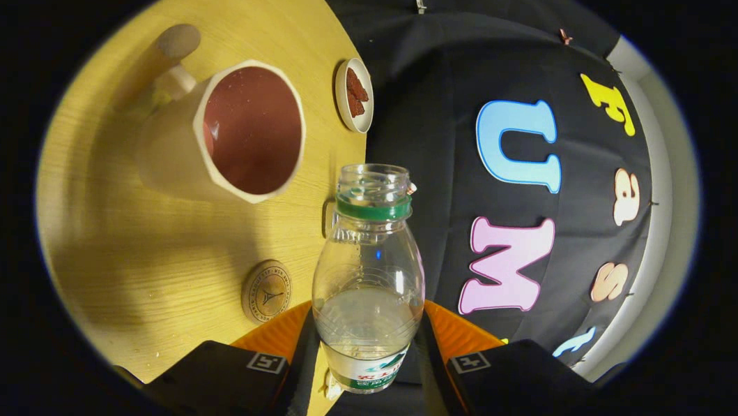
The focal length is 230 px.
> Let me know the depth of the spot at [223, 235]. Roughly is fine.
about 19 centimetres
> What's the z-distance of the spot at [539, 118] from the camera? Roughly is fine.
about 53 centimetres
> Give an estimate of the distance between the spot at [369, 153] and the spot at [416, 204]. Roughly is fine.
about 22 centimetres
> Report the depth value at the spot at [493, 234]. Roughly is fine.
about 59 centimetres
